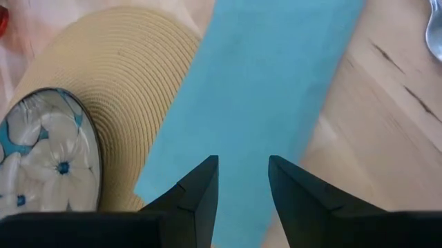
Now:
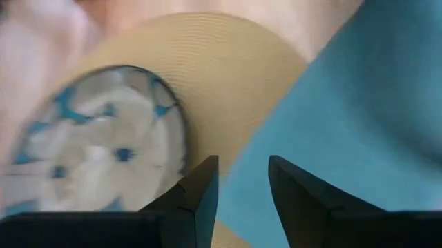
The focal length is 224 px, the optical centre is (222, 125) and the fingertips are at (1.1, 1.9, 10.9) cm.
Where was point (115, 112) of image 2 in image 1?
[48, 134]
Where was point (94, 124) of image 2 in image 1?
[36, 149]
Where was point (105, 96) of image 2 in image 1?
[36, 122]
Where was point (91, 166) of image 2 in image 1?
[42, 186]
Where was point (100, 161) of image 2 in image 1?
[48, 178]
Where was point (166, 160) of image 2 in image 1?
[93, 159]
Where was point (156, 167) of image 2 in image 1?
[89, 168]
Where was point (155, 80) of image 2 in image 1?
[65, 94]
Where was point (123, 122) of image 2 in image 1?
[56, 141]
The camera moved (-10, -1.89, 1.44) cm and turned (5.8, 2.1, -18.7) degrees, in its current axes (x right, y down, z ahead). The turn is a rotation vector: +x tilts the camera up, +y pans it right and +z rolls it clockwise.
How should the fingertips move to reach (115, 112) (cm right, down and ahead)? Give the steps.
Same point in image 1: (48, 134)
Lens distortion: small
Without the rotation = (48, 134) rotated by (-5.8, -2.1, 18.7) degrees = (38, 98)
Disparity in x = 38 - 115 = -77 px
Pixels from centre = 38 - 222 = -184 px
Depth = (focal length * move right - pixels from centre * move ahead) / disparity = (224 * (-10) - (-184) * 1.44) / (-77) = (-2240 - (-264.96)) / (-77) = -1975.04 / (-77) = 25.6 cm
Right of the camera = (x - centre x) * depth / focal length = (115 - 222) * 25.6 / 224 = -12.2 cm
Down from the camera = (y - centre y) * depth / focal length = (112 - 125) * 25.6 / 224 = -1.5 cm
From the fingertips = (right, down, depth) - fingertips = (-12.2, -1.5, 25.6) - (1.1, 1.9, 10.9) = (-13.3, -3.4, 14.7) cm
Would closing now pinch that exact spot? no
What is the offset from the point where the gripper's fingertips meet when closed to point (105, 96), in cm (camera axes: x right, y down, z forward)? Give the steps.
Same point in image 1: (36, 122)
Lens distortion: small
Without the rotation = (36, 122) rotated by (-5.8, -2.1, 18.7) degrees = (31, 82)
Disparity in x = 31 - 105 = -74 px
Pixels from centre = 31 - 222 = -191 px
Depth = (focal length * move right - pixels from centre * move ahead) / disparity = (224 * (-10) - (-191) * 1.44) / (-74) = (-2240 - (-275.04)) / (-74) = -1964.96 / (-74) = 26.6 cm
Right of the camera = (x - centre x) * depth / focal length = (105 - 222) * 26.6 / 224 = -13.9 cm
Down from the camera = (y - centre y) * depth / focal length = (96 - 125) * 26.6 / 224 = -3.4 cm
From the fingertips = (right, down, depth) - fingertips = (-13.9, -3.4, 26.6) - (1.1, 1.9, 10.9) = (-15.0, -5.3, 15.7) cm
Would closing now pinch that exact spot? no
